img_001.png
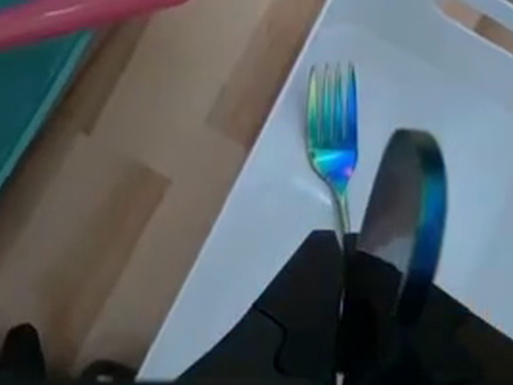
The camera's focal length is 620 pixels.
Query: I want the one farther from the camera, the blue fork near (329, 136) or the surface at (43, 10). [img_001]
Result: The blue fork near (329, 136)
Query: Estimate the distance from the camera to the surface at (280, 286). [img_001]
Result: Approximately 0.082m
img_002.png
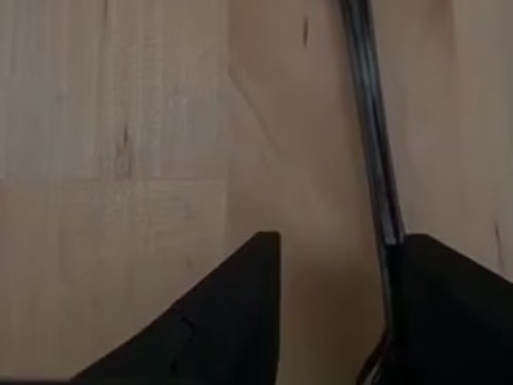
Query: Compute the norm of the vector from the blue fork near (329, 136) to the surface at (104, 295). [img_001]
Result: Approximately 0.124m
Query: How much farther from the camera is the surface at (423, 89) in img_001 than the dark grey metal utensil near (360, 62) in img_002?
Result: 0.176m
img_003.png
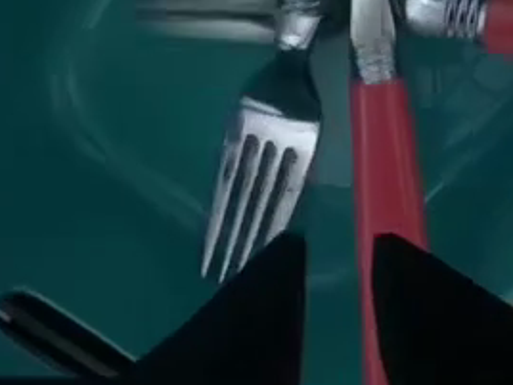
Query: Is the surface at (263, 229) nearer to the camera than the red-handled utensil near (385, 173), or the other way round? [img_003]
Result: The red-handled utensil near (385, 173)
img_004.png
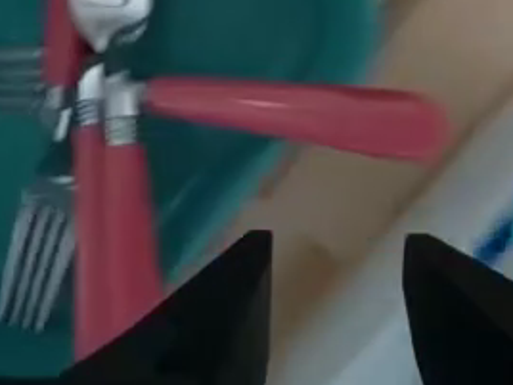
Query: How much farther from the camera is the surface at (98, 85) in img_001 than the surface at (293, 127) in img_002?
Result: 0.161m
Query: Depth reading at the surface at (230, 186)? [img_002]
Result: Approximately 0.116m
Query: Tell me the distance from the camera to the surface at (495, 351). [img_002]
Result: Approximately 0.069m
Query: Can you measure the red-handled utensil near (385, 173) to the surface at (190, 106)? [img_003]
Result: Approximately 0.070m
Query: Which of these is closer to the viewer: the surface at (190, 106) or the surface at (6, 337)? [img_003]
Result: The surface at (6, 337)
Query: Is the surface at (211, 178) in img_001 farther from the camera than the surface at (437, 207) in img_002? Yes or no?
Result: Yes
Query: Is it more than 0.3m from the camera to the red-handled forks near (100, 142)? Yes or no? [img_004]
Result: No
